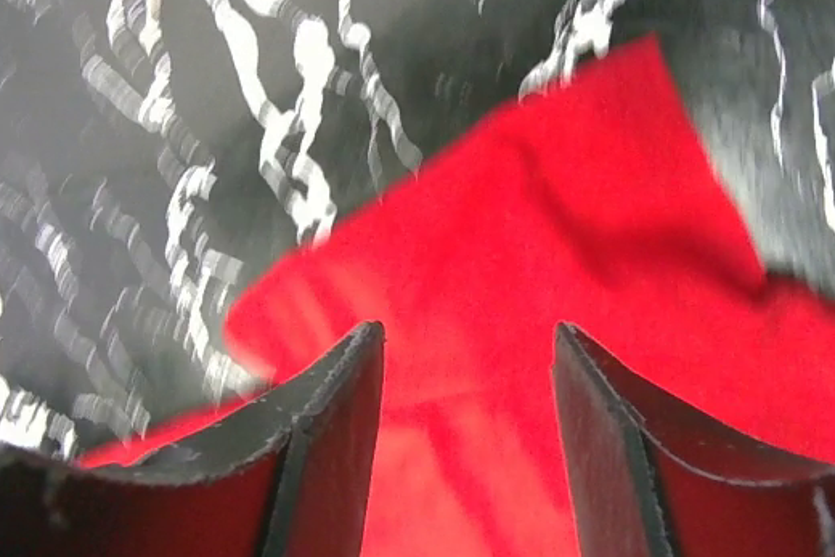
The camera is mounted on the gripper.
- the red cloth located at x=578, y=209 z distance from camera: 22 cm.
- the red cloth horizontal offset from tool tip: 4 cm right.
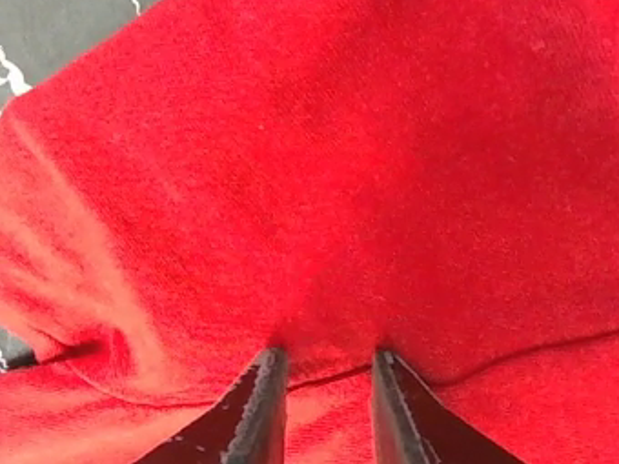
- the red cloth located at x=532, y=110 z distance from camera: 12 cm.
- the red cloth horizontal offset from tool tip: 4 cm right.
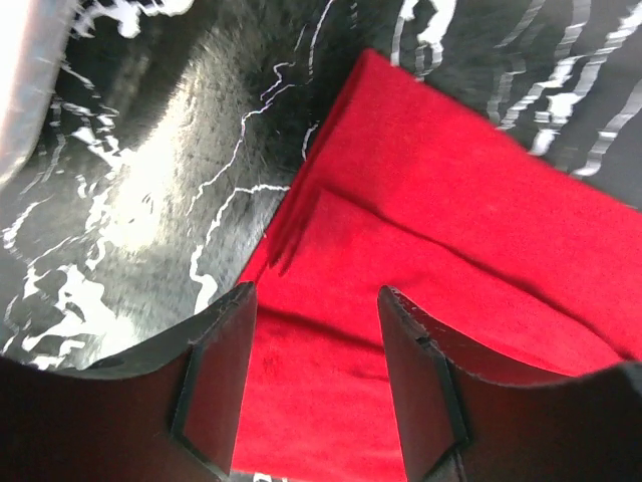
- the red cloth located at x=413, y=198 z distance from camera: 17 cm.
- the red cloth horizontal offset from tool tip: 4 cm right.
